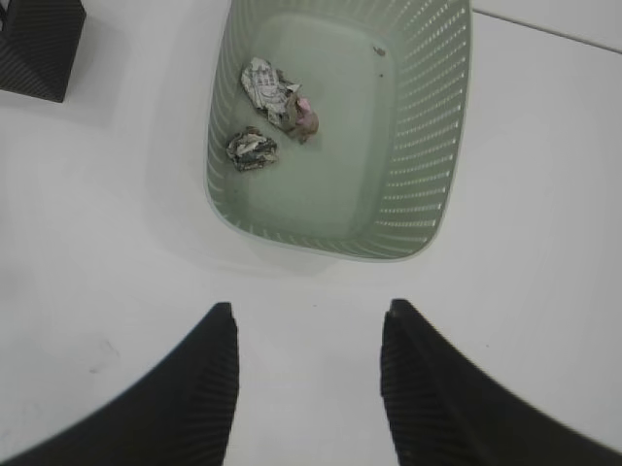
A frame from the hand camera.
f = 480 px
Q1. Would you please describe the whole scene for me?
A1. A pale green plastic basket with slotted sides sits on a white surface, with a few small crumpled items inside it. Part of a black object shows in the upper left corner. Two dark gripper fingers reach in from the bottom of the view.

Q2. Let me know the depth of the surface at (118, 23). (in cm) Round it. Leave out the unit.
A2. 36

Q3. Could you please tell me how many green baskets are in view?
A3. One basket

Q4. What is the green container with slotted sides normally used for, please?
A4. Holding or storing items

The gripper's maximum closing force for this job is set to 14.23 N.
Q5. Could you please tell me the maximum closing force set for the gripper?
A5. The gripper's maximum closing force is set to 14.23 N.

